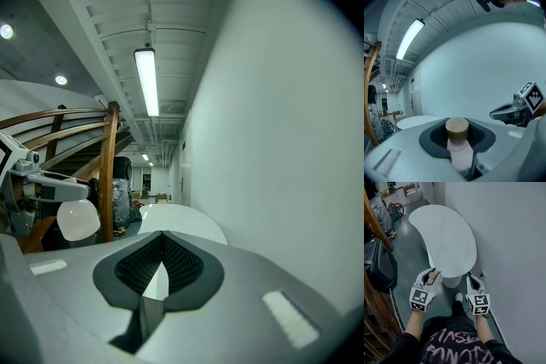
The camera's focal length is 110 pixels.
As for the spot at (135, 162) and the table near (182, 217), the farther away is the spot at (135, 162).
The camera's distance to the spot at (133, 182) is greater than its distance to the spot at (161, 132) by 131 centimeters.
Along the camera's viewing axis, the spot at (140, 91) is 136 centimeters out.
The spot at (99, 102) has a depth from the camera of 249 centimeters.
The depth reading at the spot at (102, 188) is 124 centimeters.
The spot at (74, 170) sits 88 centimeters from the camera.
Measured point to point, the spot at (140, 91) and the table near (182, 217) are 195 centimeters apart.
